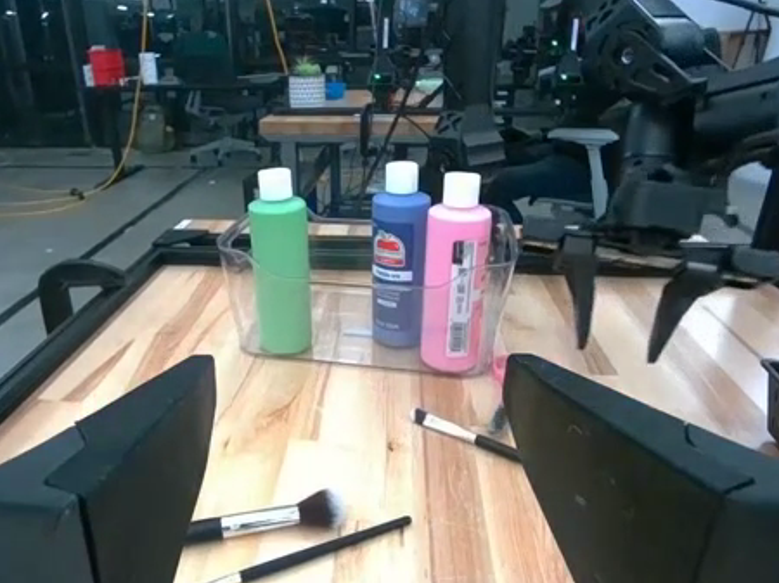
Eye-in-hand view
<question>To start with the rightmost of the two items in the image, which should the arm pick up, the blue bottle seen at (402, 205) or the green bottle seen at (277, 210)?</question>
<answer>the blue bottle</answer>
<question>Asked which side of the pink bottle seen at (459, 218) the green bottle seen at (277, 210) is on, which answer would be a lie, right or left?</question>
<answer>right</answer>
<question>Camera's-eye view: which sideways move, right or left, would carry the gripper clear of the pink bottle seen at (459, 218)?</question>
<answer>left</answer>
